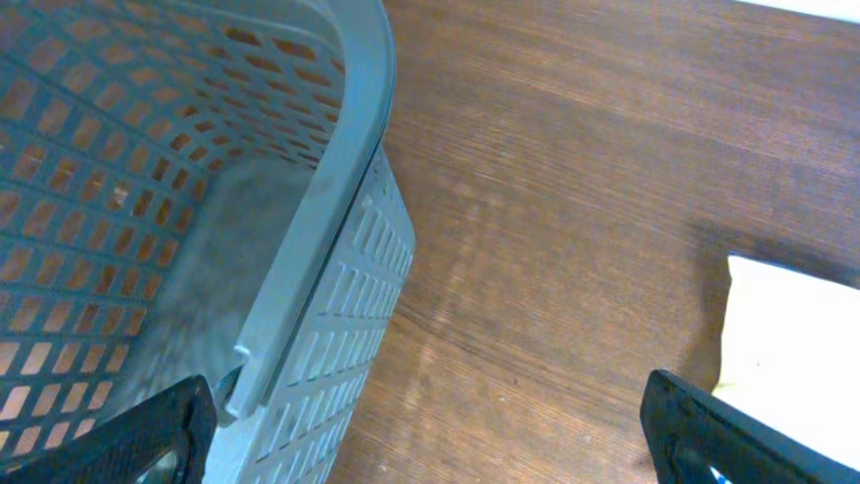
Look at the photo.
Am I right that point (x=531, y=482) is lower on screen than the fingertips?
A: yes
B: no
A: yes

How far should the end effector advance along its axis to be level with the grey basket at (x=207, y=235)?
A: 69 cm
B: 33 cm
B: 33 cm

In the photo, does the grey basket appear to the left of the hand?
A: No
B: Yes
B: Yes

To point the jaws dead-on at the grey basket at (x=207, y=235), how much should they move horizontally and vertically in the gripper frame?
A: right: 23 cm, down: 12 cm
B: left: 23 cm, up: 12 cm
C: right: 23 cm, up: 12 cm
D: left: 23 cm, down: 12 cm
D: left: 23 cm, down: 12 cm

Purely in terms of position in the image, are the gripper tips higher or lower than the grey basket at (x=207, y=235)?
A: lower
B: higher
A: lower

